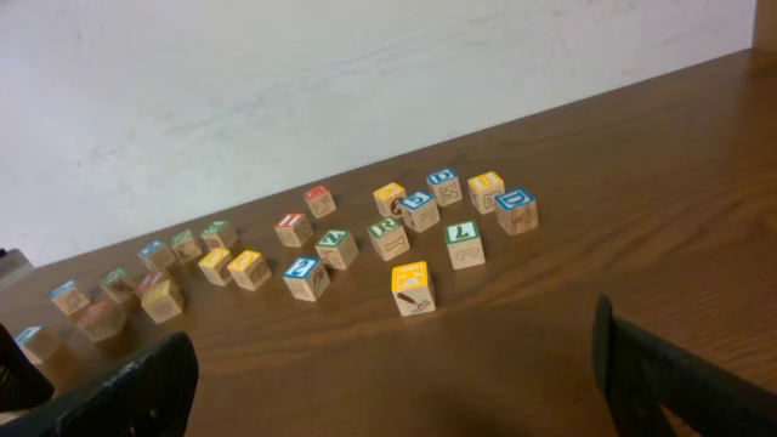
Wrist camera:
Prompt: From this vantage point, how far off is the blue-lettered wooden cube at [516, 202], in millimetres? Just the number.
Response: 371

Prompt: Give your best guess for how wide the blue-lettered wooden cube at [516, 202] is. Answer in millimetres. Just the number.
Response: 38

